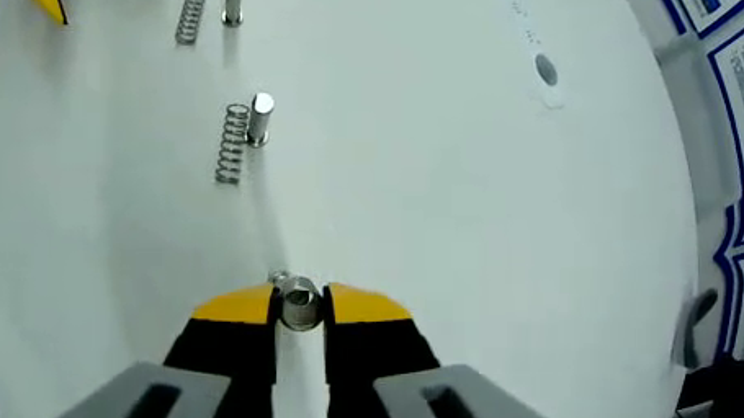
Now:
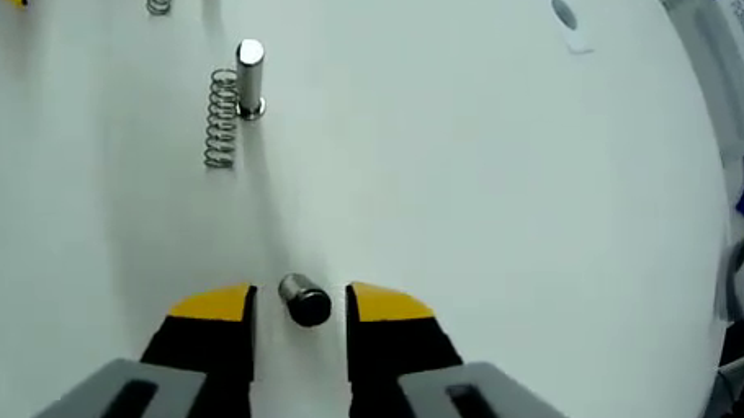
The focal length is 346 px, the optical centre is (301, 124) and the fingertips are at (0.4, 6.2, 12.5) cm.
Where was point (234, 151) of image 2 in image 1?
[240, 171]
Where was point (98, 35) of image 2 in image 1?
[126, 55]
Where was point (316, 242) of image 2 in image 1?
[304, 251]
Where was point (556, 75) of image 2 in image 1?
[527, 129]
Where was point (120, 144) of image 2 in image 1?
[143, 156]
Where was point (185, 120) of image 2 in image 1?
[200, 142]
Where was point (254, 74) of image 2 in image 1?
[263, 119]
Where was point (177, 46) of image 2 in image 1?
[198, 76]
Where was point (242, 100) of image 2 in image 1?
[250, 131]
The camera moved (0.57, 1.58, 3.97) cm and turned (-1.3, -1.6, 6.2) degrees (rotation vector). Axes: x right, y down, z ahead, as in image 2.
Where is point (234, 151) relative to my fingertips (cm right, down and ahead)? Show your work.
Match in image 1: (240, 171)
Lens distortion: small
Corrected for the turn = (240, 171) rotated by (1.3, 1.6, -6.2) degrees = (255, 169)
Shift in x = 255 − 234 = 21 px
Pixels from centre = 255 − 301 = -46 px
Depth = (focal length × move right − pixels from centre × move ahead) / shift = (346 × 0.57 − (-46) × 3.97) / 21 = (197.22 − (-182.62)) / 21 = 379.84 / 21 = 18.1 cm
Right of the camera = (x − centre x) × depth / focal length = (234 − 301) × 18.1 / 346 = -3.5 cm
Down from the camera = (y − centre y) × depth / focal length = (151 − 124) × 18.1 / 346 = 1.4 cm
Offset = (right, down, depth) − fingertips = (-3.5, 1.4, 18.1) − (0.4, 6.2, 12.5) = (-3.9, -4.8, 5.6) cm
Between the fingers? no
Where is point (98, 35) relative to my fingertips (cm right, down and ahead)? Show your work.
Match in image 1: (126, 55)
Lens distortion: too large to triangulate
Estimated depth ≈ 19.3 cm
Right of the camera ≈ -13.3 cm
Down from the camera ≈ -5.9 cm
Offset = (right, down, depth) − fingertips = (-13.3, -5.9, 19.3) − (0.4, 6.2, 12.5) = (-13.7, -12.1, 6.8) cm
Between the fingers? no
